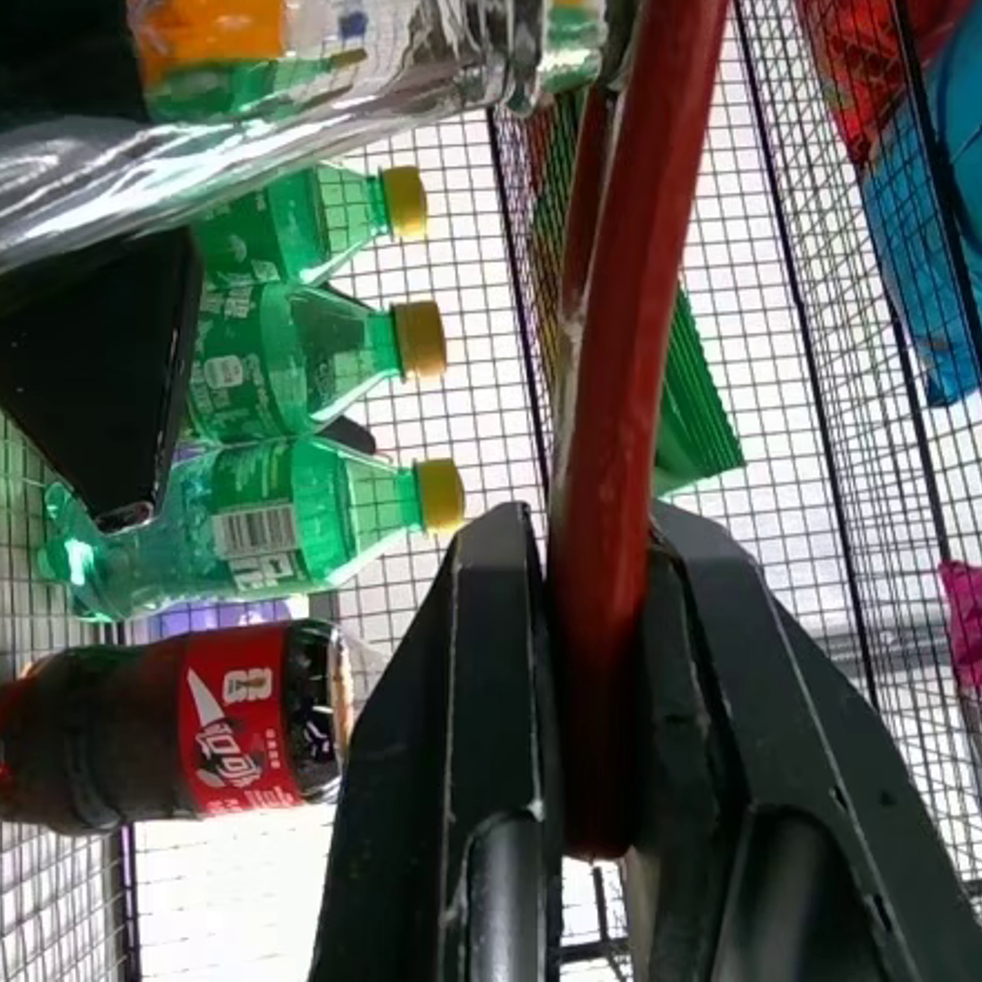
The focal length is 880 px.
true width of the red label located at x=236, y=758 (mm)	30
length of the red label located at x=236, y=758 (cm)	5.5
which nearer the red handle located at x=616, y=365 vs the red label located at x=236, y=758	red handle
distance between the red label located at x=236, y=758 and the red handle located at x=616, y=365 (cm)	23.6
